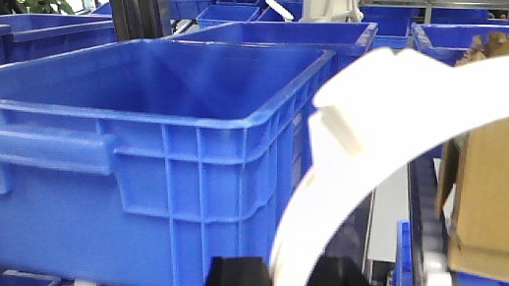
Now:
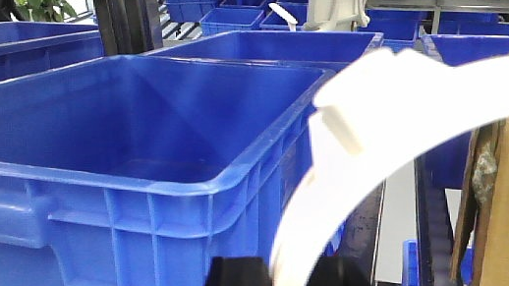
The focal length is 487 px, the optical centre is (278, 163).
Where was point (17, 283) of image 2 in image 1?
[82, 210]
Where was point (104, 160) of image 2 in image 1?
hidden
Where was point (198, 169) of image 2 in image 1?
hidden
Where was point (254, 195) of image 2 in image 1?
[274, 139]
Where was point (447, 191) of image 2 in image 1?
[435, 160]
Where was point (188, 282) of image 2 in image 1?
[225, 203]
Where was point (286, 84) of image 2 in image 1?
[291, 64]
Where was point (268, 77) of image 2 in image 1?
[275, 57]
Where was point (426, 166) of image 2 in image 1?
hidden
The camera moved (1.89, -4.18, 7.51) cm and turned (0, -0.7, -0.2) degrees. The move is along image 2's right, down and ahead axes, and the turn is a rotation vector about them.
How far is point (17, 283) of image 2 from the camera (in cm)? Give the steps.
In image 1: (82, 210)
Lens distortion: small
Without the rotation = (82, 210) rotated by (0, 0.7, 0.2) degrees = (89, 209)
Disparity in y = 209 - 283 = -74 px
Pixels from centre = 209 - 163 = 46 px
Depth = (focal length * move down - pixels from centre * move ahead) / disparity = (487 * (-4.18) - 46 * 7.51) / (-74) = (-2035.66 - 345.46) / (-74) = -2381.12 / (-74) = 32.2 cm
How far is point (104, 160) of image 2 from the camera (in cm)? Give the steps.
In image 1: hidden, so can't triangulate
Estimated depth ~ 68.7 cm
